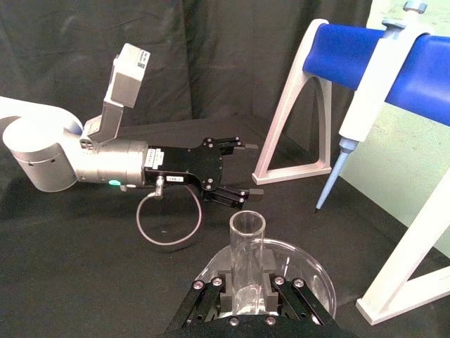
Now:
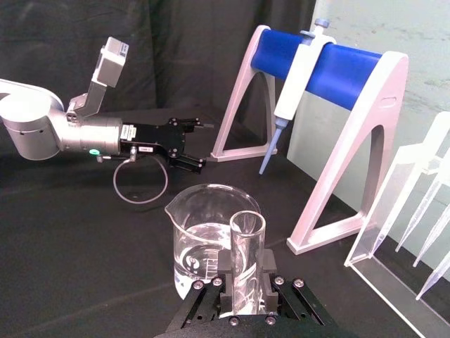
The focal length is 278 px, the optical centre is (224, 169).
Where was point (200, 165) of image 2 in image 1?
[241, 199]
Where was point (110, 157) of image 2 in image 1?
[134, 185]
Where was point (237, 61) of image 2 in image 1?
[281, 64]
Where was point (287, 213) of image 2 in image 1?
[351, 256]
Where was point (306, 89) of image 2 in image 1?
[386, 100]
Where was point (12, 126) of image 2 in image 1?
[19, 156]
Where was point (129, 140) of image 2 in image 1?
[155, 168]
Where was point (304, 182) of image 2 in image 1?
[370, 214]
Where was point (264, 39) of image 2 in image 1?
[320, 36]
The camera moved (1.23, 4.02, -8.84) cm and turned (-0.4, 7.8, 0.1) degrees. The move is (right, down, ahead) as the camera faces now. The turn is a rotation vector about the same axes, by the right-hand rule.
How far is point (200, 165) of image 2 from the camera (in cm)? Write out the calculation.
Match in image 1: (241, 199)
Lens distortion: small
Corrected for the turn = (241, 199) rotated by (0.4, -7.8, -0.1) degrees = (203, 197)
Parallax in y = 197 - 165 = 32 px
Pixels from centre = 197 - 169 = 28 px
Depth = (focal length * move down - pixels from centre * move ahead) / parallax = (278 * 4.02 - 28 * (-8.84)) / 32 = (1117.56 - (-247.52)) / 32 = 1365.08 / 32 = 42.7 cm
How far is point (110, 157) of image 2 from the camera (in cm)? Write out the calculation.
Match in image 1: (134, 185)
Lens distortion: small
Corrected for the turn = (134, 185) rotated by (0.4, -7.8, -0.1) degrees = (90, 184)
Parallax in y = 184 - 157 = 27 px
Pixels from centre = 184 - 169 = 15 px
Depth = (focal length * move down - pixels from centre * move ahead) / parallax = (278 * 4.02 - 15 * (-8.84)) / 27 = (1117.56 - (-132.6)) / 27 = 1250.16 / 27 = 46.3 cm
